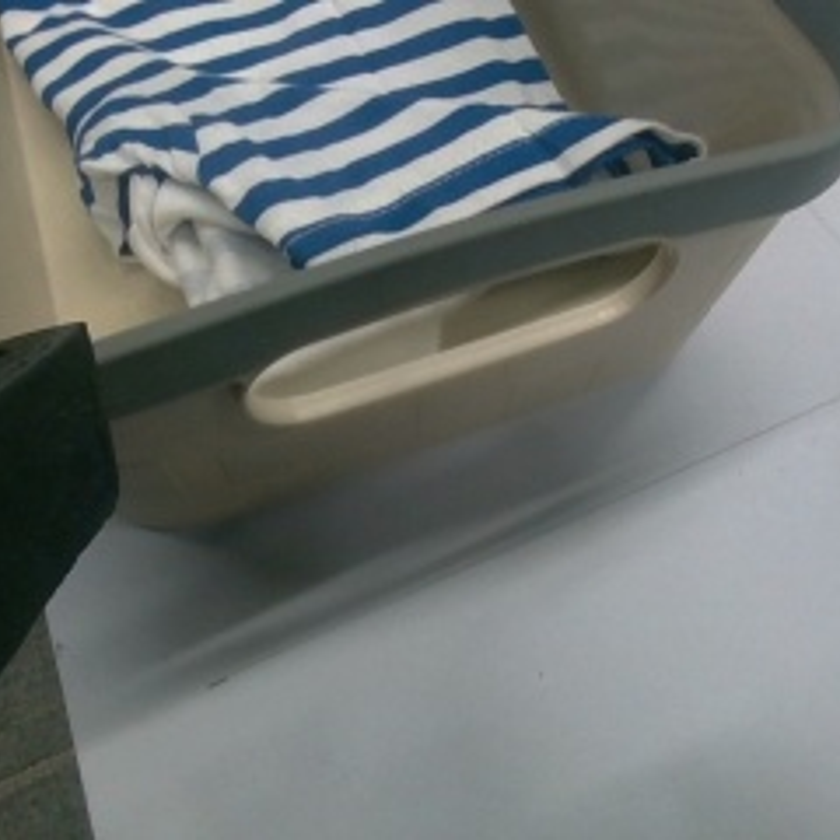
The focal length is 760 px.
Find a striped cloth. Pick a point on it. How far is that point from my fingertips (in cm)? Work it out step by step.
Where the fingertips would meet: pixel (467, 387), depth ~ 10.8 cm
Striped cloth: pixel (295, 131), depth ~ 19.7 cm
Ahead = object depth - fingertip depth = 19.7 - 10.8 = 8.9 cm
Right of the fingertips ~ -4.1 cm
Down from the fingertips ~ -7.0 cm
Distance = sqrt(ahead**2 + right**2 + down**2) = sqrt(8.9**2 + (-4.1)**2 + (-7.0)**2) = 12.0 cm
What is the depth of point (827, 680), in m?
0.176
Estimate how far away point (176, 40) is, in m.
0.246
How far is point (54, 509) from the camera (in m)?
0.077
